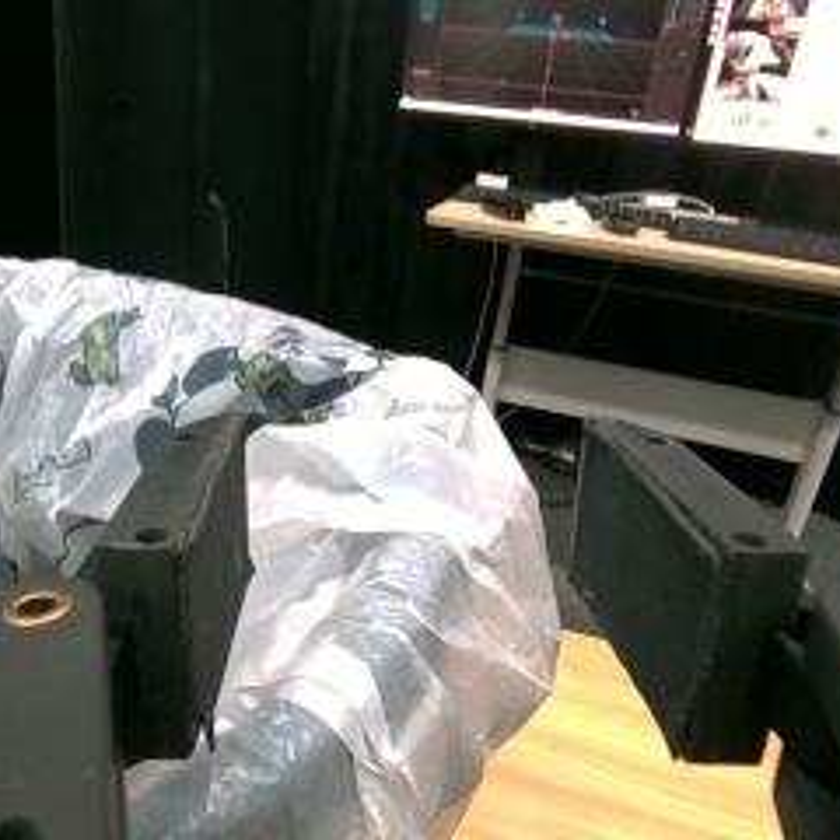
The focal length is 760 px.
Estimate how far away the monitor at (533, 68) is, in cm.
152.3
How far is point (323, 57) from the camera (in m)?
1.911
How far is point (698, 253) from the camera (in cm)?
126.6
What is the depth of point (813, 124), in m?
1.407
